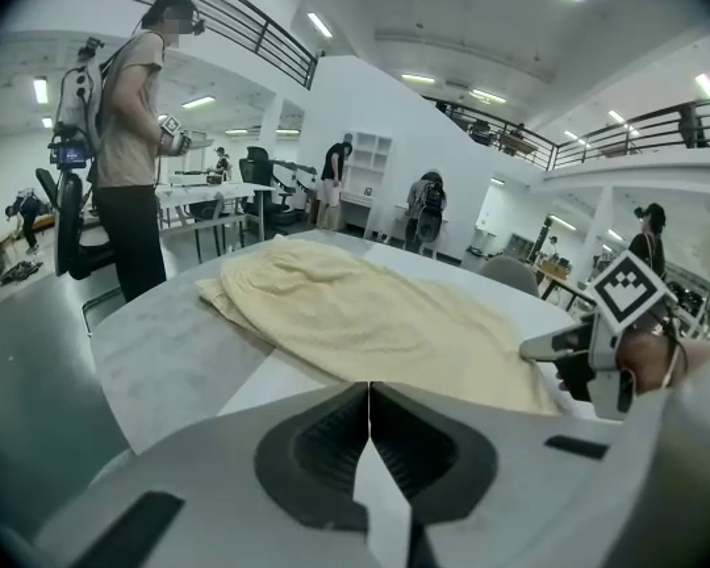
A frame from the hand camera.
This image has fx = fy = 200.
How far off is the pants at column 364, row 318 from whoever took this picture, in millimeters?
around 244 mm
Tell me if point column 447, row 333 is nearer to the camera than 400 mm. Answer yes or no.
yes
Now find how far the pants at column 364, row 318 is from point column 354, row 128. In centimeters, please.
around 424.0 cm
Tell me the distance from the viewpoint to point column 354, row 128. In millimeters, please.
around 3216 mm
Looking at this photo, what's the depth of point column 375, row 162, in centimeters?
around 329.9 cm
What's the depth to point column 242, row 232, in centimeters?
around 188.0 cm
